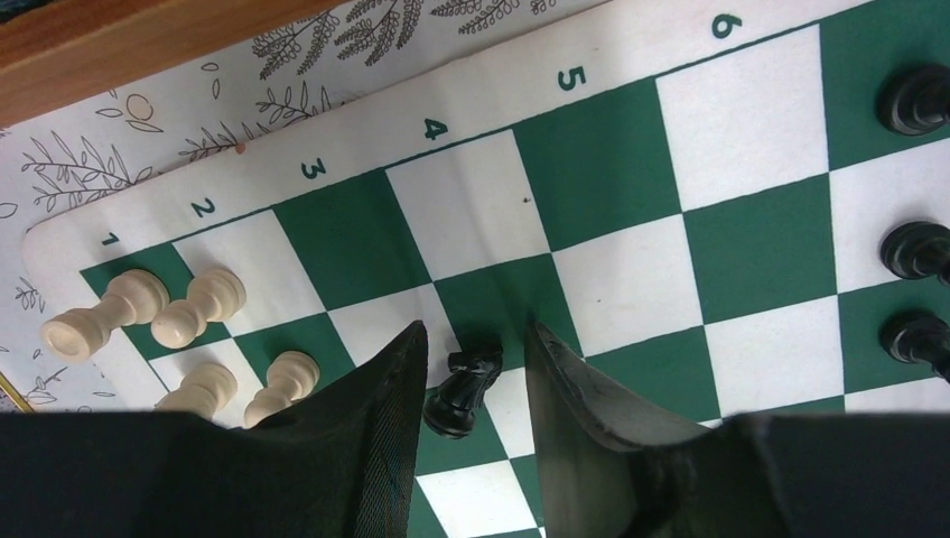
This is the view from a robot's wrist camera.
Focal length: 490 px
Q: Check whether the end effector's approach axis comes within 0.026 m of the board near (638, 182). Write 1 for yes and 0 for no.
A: 0
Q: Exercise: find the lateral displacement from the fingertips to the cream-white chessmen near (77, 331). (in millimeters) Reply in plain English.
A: The left-right offset of the cream-white chessmen near (77, 331) with respect to the end effector is 108 mm left.
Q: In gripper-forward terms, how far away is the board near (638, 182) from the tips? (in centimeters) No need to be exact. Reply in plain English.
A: The remaining forward travel before the fingers are even with the board near (638, 182) is 2 cm.
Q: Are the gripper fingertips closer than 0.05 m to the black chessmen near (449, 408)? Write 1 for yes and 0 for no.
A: 1
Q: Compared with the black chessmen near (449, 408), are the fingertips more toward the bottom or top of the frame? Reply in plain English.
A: The fingertips are nearer the top of the frame than the black chessmen near (449, 408).
